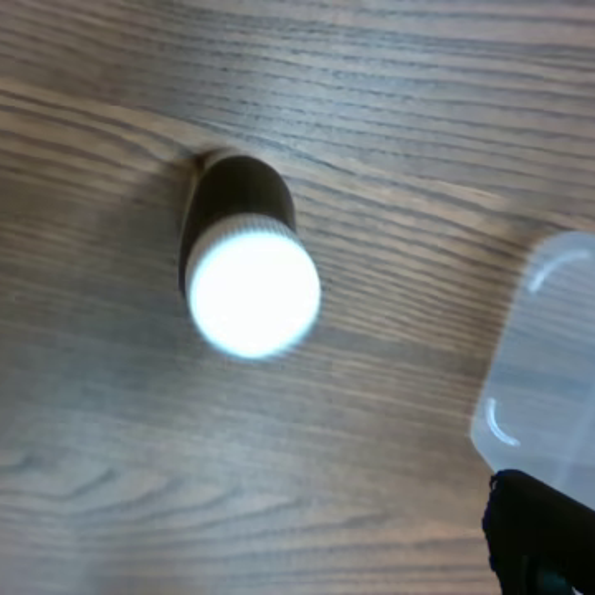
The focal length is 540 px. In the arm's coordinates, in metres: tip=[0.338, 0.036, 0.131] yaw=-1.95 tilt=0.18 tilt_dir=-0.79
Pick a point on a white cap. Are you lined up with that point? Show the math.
White cap: pixel (253, 291)
Going straight down, the gripper lands at: (203, 282)
Error right in the image ≈ 0.009 m
Error up in the image ≈ 0.027 m
Image right, in the arm's axes = (cos(yaw), sin(yaw)) = (cos(-1.95), sin(-1.95)) = (-0.370, -0.929)
Image up, in the arm's axes = (-sin(yaw), cos(yaw)) = (0.929, -0.370)
Move = error right × image right + error up × image up = 0.009 × (-0.370, -0.929) + 0.027 × (0.929, -0.370) = (0.022, -0.018) m
Goal = tip + move = (0.338, 0.036) + (0.022, -0.018) = (0.360, 0.018) m
Length of the move = √(0.022² + (-0.018)²) = 0.028 m
Lined up (within 0.02 m)? 0.028 ≥ 0.02, so no
